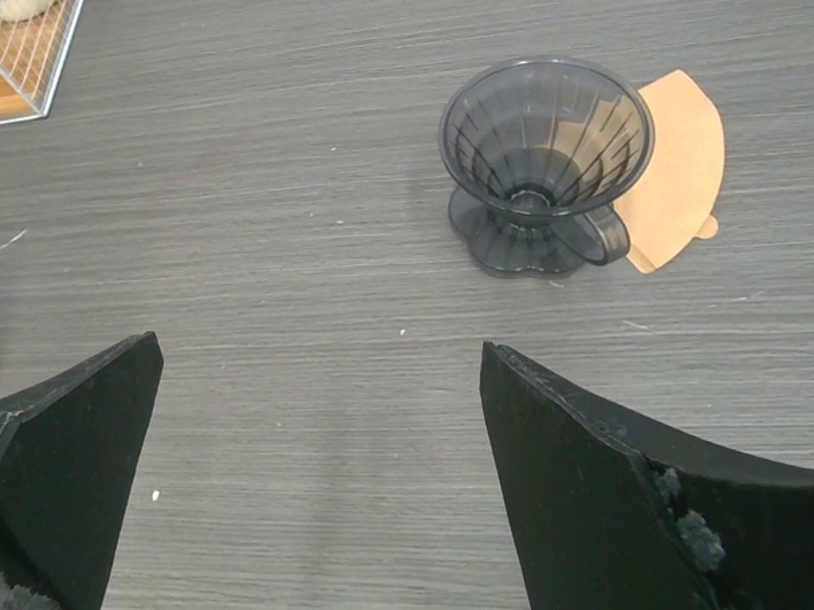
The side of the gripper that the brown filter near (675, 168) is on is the right.
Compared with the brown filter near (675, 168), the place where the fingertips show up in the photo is lower.
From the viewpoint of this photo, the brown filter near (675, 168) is 361 mm away.
